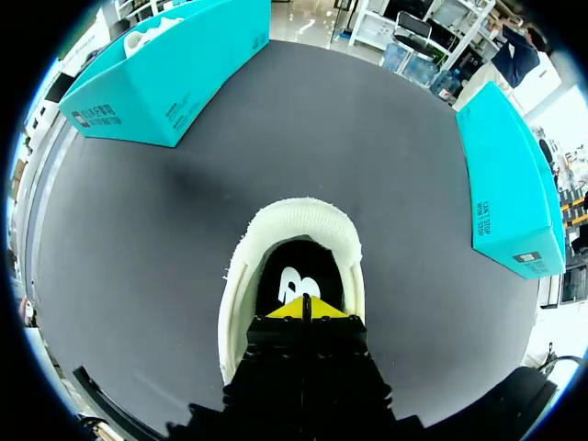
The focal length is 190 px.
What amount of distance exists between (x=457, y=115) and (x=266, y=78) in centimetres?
38.8

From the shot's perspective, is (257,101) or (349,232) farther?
(257,101)

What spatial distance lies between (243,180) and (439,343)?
0.308m

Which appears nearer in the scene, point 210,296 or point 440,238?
point 210,296

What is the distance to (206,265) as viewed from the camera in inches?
6.37

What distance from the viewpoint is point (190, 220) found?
0.168 metres

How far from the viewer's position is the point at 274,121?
20.6 cm

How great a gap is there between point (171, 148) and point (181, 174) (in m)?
0.048

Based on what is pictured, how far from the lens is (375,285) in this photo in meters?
0.180

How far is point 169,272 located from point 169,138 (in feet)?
0.494

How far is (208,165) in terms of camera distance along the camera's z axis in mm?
183

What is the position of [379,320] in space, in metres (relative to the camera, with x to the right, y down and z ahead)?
(0.073, 0.096, 0.172)

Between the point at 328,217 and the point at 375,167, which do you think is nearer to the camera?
the point at 328,217

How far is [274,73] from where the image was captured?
0.753ft

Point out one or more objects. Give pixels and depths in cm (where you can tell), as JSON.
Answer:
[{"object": "dark insole", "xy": [292, 280]}, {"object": "padded collar", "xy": [294, 216], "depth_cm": 7.2}]

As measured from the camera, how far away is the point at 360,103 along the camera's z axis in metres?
0.234

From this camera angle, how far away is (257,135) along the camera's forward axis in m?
0.199

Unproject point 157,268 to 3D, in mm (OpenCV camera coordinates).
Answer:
(-157, 44, 152)
